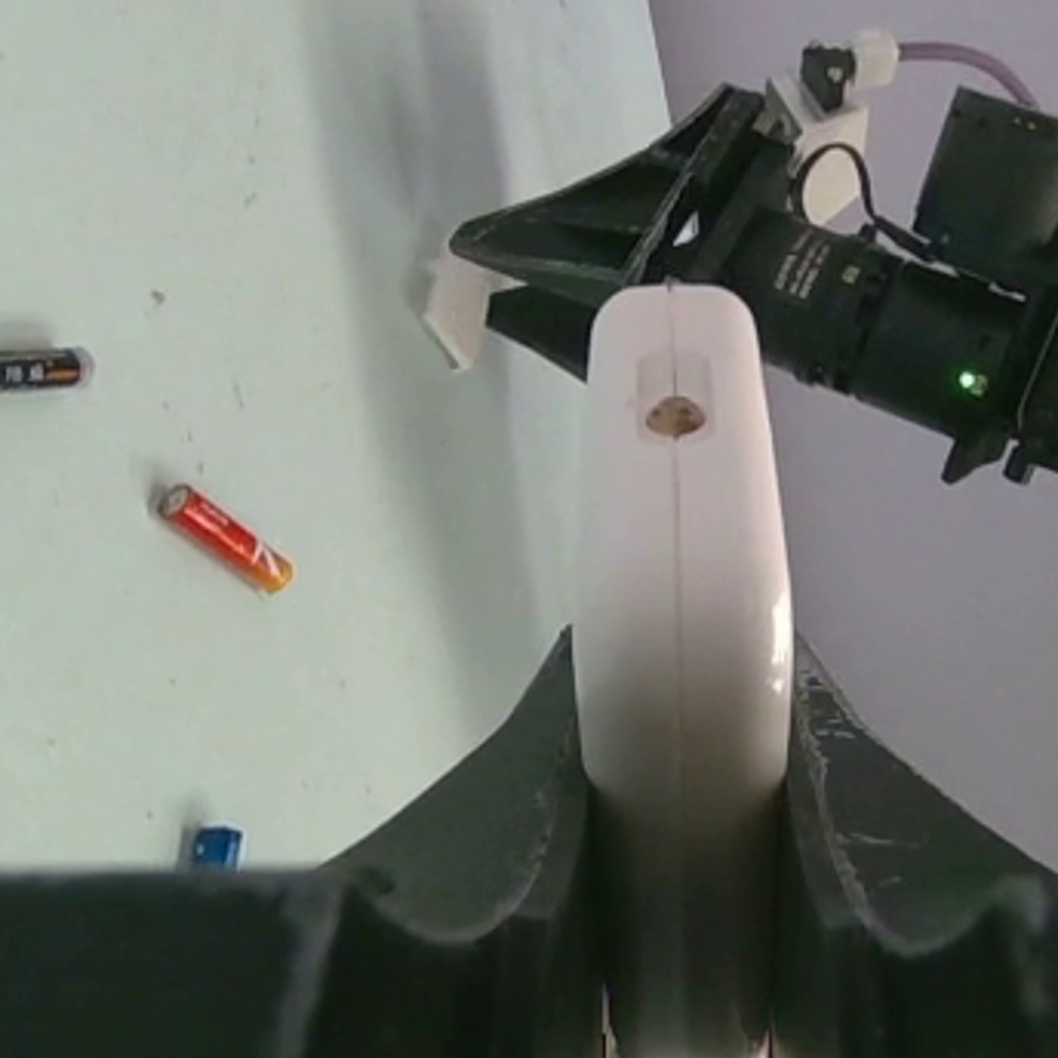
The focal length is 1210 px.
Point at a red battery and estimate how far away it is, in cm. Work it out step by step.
Position in the image: (189, 512)
Edge pixels: (163, 493), (287, 584)
Size in pixels = √((287 − 163)² + (584 − 493)²) = 154 px
Physical size ≈ 4.3 cm
Distance from the camera = focal length × physical size / size in pixels = 1210 × 4.3 / 154 = 33.8 cm
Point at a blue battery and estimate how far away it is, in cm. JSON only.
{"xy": [216, 844], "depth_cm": 29.7}
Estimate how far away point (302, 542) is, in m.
0.361
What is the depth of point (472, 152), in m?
0.521
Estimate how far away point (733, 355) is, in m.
0.113
